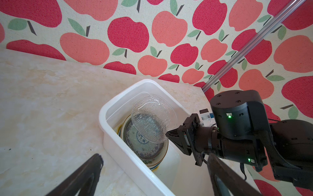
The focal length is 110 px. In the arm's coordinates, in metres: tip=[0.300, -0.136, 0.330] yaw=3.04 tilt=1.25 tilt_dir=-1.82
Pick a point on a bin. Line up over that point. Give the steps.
Bin: at (146, 81)
Where the gripper would land: (107, 191)
Gap right in the picture ≈ 0.036 m
Gap up in the picture ≈ 0.260 m
Picture right, in the arm's axes = (cos(yaw), sin(yaw)) = (cos(3.04), sin(3.04)) = (-0.995, 0.101)
Picture up, in the arm's axes = (-sin(yaw), cos(yaw)) = (-0.101, -0.995)
Move = gap right × picture right + gap up × picture up = 0.036 × (-0.995, 0.101) + 0.260 × (-0.101, -0.995) = (-0.062, -0.255) m
New position = tip + move = (0.300, -0.136) + (-0.062, -0.255) = (0.238, -0.391) m
Length of the move = √((-0.062)² + (-0.255)²) = 0.262 m
Lined up before the move (within 0.02 m)? 0.262 ≥ 0.02, so no
